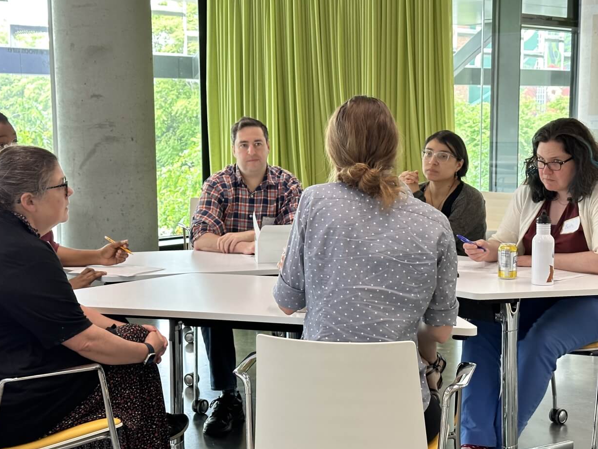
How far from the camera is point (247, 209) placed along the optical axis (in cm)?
395

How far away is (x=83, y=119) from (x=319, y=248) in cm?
390

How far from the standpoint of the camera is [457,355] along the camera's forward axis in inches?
178

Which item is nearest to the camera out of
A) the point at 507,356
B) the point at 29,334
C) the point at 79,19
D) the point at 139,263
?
the point at 29,334

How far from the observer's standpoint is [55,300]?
2018 millimetres

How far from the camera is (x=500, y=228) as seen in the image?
11.5 ft

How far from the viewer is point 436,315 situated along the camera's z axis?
6.70 ft

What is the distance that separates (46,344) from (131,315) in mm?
398

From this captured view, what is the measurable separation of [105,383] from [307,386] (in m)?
0.68

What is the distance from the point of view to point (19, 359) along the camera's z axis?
2.04m

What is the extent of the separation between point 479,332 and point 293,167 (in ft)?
12.4

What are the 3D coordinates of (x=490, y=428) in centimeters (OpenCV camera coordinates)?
(76, 80, 289)

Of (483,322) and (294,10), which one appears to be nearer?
(483,322)

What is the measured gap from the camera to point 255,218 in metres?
3.33

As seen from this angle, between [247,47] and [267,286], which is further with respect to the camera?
[247,47]

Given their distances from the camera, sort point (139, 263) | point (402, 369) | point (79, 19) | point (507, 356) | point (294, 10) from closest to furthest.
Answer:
point (402, 369) → point (507, 356) → point (139, 263) → point (79, 19) → point (294, 10)

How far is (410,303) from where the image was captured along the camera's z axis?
1.94 metres

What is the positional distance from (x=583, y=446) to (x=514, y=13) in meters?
3.44

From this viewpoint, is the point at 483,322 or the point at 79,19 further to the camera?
the point at 79,19

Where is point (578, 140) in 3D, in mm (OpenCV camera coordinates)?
(1184, -356, 3098)

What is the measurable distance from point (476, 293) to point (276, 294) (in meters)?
0.82

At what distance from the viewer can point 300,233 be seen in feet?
6.63

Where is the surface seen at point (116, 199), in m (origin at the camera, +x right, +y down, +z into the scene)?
(-1.38, -0.19, 5.51)
